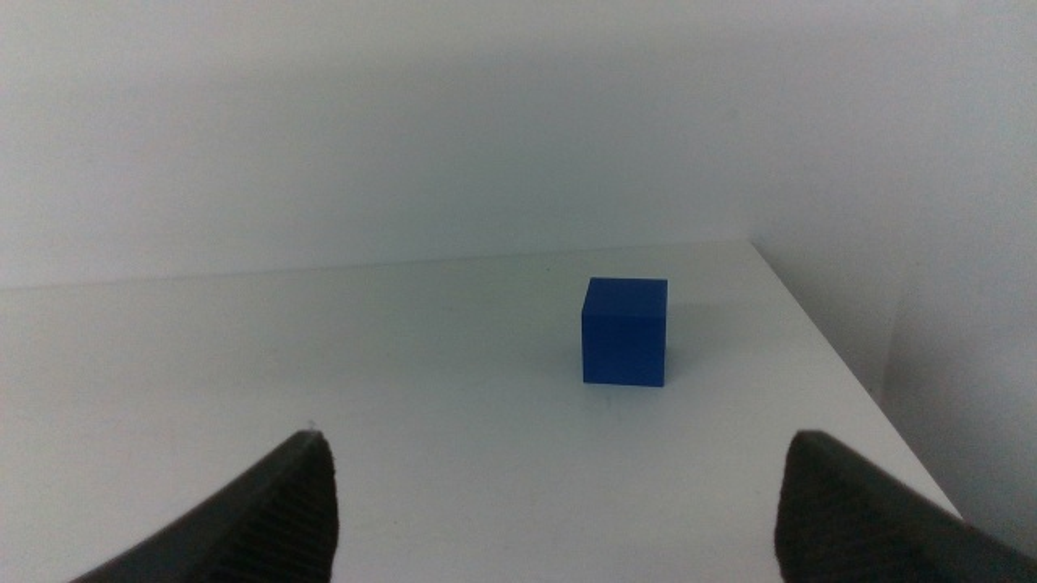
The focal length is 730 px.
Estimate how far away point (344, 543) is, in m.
0.353
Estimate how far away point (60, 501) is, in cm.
39.6
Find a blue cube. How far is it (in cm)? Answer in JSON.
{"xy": [624, 305], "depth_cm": 44.8}
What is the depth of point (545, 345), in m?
0.516
